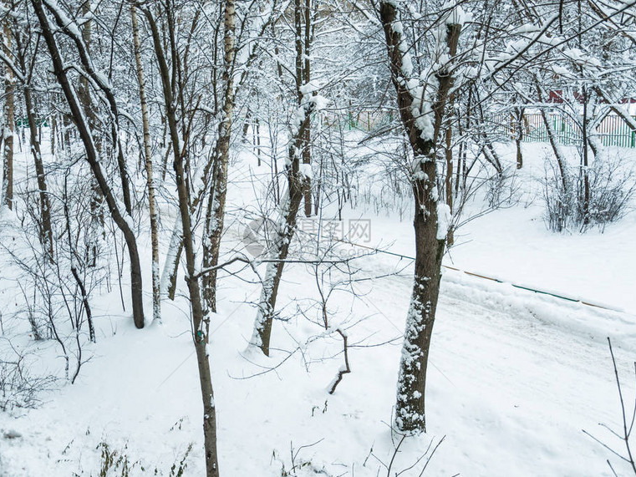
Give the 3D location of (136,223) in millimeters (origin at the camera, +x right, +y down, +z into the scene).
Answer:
(-4746, -393, 12445)

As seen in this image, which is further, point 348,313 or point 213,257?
point 348,313

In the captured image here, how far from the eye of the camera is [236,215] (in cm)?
652

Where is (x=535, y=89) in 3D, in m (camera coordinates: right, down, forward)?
(5.77, -3.95, 12.87)

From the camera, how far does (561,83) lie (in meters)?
10.4

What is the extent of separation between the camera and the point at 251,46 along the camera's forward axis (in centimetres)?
819

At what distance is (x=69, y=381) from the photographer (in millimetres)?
7200

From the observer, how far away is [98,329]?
847 centimetres

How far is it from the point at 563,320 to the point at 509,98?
6890mm

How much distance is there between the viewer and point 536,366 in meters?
7.17

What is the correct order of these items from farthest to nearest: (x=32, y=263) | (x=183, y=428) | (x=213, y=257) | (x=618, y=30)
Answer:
(x=32, y=263), (x=213, y=257), (x=183, y=428), (x=618, y=30)

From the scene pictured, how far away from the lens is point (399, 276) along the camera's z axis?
35.5 ft

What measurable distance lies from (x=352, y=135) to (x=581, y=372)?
10932mm

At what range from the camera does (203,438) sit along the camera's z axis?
5.98 meters

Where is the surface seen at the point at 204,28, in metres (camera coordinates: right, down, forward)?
(-3.03, -5.59, 12.73)

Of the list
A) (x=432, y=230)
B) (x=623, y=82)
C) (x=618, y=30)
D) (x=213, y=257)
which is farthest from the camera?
(x=623, y=82)

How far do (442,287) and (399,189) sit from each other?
7627 millimetres

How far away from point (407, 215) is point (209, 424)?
12.8 meters

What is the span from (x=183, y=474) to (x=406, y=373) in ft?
9.12

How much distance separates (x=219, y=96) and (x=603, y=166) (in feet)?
33.6

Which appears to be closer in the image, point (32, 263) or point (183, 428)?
point (183, 428)

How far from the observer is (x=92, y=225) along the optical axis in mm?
8870

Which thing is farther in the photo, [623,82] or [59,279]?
[623,82]
